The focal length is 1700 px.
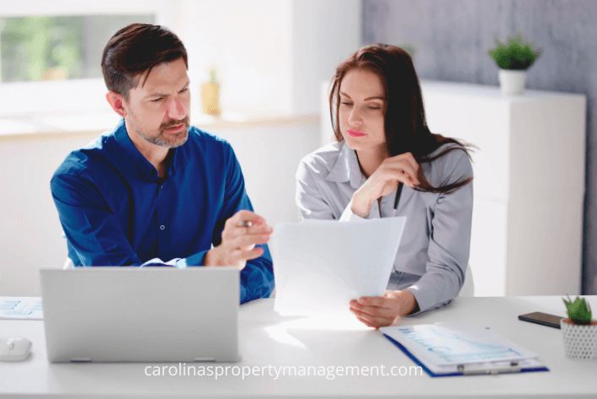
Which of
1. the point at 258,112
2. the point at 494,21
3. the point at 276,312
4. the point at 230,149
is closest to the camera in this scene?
the point at 276,312

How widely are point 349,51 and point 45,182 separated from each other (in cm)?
198

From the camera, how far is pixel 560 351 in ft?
11.7

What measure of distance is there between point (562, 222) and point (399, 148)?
237 cm

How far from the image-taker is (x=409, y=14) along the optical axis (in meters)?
8.33

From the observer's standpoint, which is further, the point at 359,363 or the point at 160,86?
the point at 160,86

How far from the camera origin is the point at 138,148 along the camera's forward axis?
448 centimetres

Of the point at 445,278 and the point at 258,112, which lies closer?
the point at 445,278

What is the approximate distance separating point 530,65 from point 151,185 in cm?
277

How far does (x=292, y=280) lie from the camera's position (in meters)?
3.69

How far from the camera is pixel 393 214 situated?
457 centimetres

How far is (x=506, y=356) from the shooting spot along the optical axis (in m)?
3.42

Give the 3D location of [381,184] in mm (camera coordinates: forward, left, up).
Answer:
(4354, -211, 39)

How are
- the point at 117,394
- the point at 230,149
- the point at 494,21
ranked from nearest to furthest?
the point at 117,394 → the point at 230,149 → the point at 494,21

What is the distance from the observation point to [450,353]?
136 inches

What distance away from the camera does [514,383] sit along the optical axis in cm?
326

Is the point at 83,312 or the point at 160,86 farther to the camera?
the point at 160,86

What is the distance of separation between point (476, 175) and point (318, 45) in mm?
1898

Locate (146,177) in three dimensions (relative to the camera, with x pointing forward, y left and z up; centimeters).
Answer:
(445, 40, 6)

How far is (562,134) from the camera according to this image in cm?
673

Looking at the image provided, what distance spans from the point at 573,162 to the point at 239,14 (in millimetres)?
2558

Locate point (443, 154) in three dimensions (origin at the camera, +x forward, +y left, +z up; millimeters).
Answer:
(4576, -390, 120)

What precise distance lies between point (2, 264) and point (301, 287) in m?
3.95
